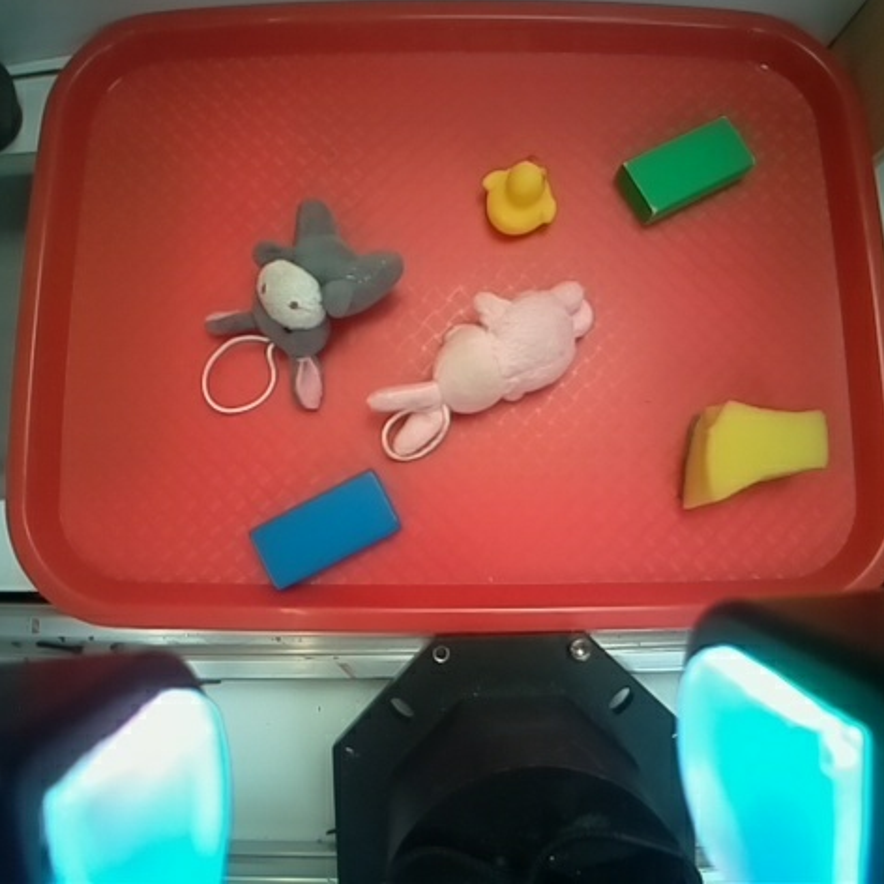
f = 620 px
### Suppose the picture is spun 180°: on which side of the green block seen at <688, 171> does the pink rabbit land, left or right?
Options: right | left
right

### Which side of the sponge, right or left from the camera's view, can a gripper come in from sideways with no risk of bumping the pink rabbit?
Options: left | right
right

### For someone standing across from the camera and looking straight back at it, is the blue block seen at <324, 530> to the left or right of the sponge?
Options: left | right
right

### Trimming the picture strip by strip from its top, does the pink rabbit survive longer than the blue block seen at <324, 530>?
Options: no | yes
no

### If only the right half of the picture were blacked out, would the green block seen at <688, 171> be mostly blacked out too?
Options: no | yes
yes

